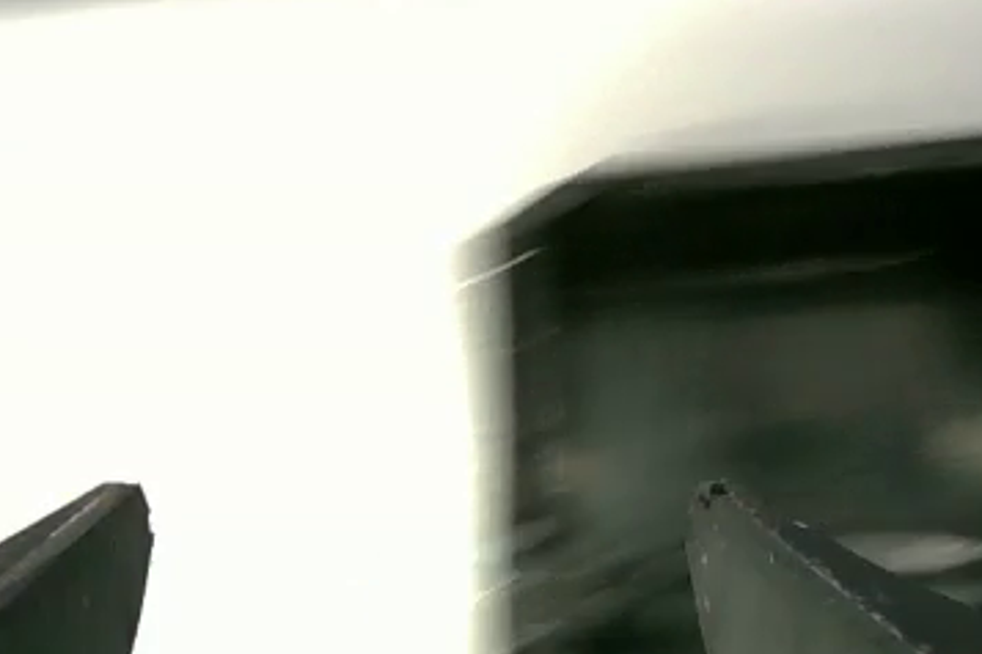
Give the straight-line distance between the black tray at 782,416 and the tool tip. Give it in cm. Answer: 24.8 cm
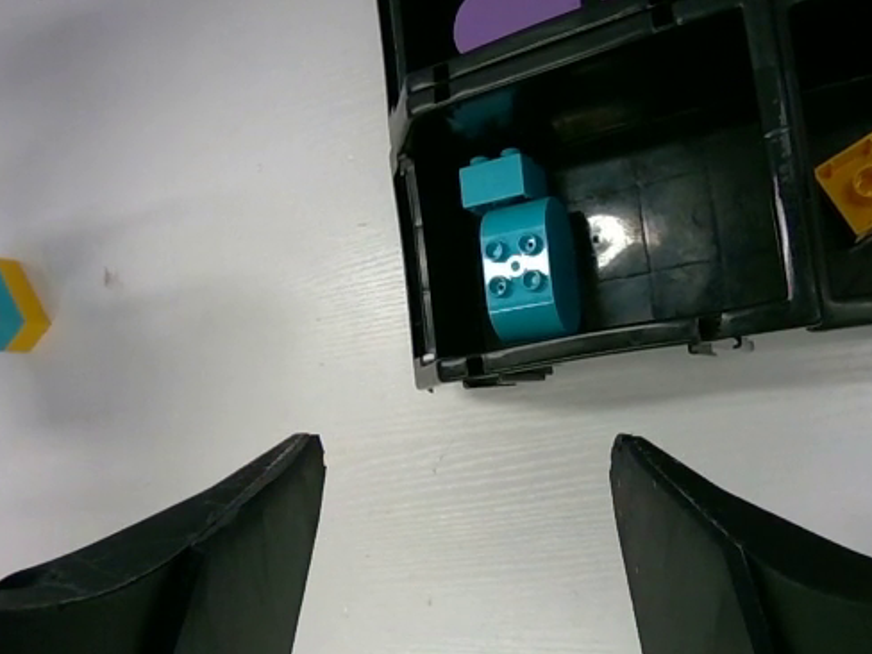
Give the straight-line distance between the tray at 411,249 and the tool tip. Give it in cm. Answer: 19.5 cm
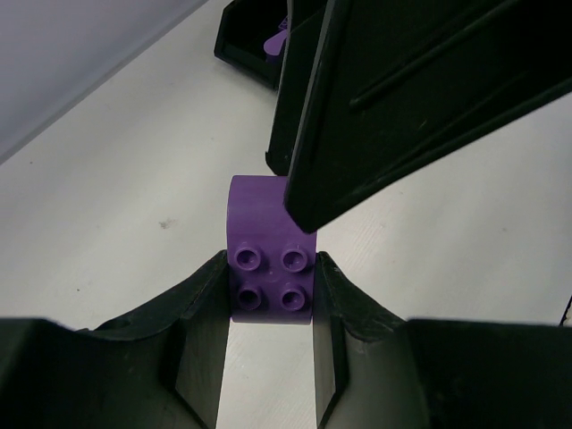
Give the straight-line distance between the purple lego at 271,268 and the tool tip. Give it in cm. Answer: 2.8 cm
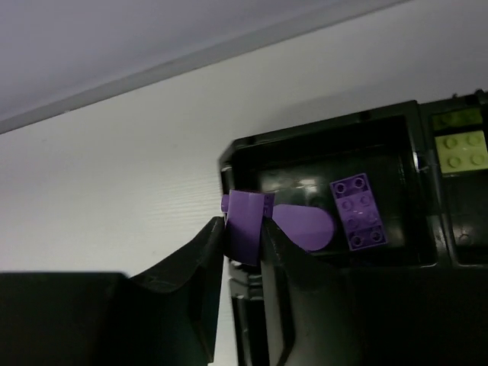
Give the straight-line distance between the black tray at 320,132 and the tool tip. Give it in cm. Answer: 11.8 cm
